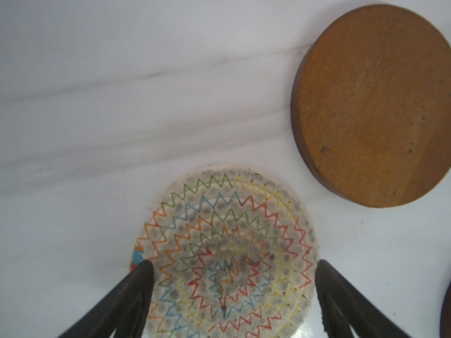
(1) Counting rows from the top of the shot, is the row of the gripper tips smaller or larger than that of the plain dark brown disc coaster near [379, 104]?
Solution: The row number is larger for the gripper tips.
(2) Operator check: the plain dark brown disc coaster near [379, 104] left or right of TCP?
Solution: The answer is right.
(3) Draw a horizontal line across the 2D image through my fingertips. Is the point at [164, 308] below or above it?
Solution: In the 2D image, the point at [164, 308] is below the fingertips.
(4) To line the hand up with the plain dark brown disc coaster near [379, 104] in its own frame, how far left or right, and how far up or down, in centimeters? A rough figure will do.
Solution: You'd move 8 centimeters to the right and 7 centimeters up.
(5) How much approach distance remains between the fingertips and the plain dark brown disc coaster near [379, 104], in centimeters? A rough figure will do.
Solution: 4 centimeters.
